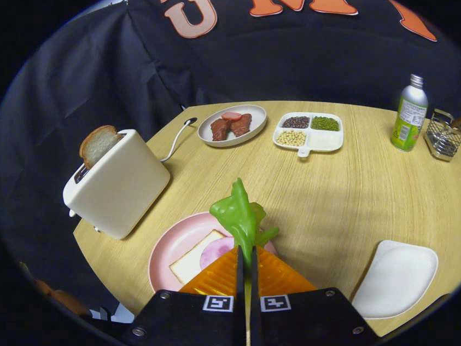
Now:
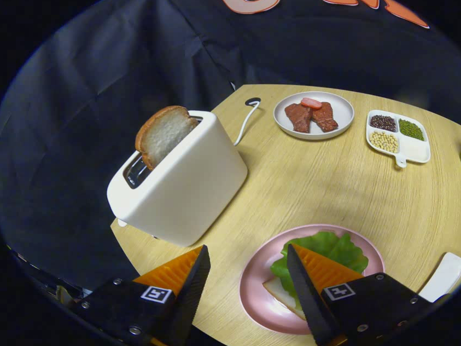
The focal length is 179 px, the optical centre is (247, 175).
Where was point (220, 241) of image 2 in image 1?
[145, 234]
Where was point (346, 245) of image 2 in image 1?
hidden
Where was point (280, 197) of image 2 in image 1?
[191, 196]
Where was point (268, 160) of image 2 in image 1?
[188, 167]
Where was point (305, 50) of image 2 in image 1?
[239, 69]
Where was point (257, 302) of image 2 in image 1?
[165, 282]
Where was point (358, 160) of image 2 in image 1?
[263, 158]
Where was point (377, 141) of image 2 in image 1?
[284, 139]
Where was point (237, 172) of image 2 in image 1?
[158, 177]
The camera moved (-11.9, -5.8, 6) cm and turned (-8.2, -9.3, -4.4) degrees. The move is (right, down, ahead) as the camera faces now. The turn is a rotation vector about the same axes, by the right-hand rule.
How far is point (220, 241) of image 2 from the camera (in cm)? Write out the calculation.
Match in image 1: (145, 234)
Lens distortion: too large to triangulate
Depth by eye ≈ 30.3 cm
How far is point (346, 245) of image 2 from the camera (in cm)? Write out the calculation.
Match in image 1: hidden, so can't triangulate
Depth by eye ≈ 20.0 cm
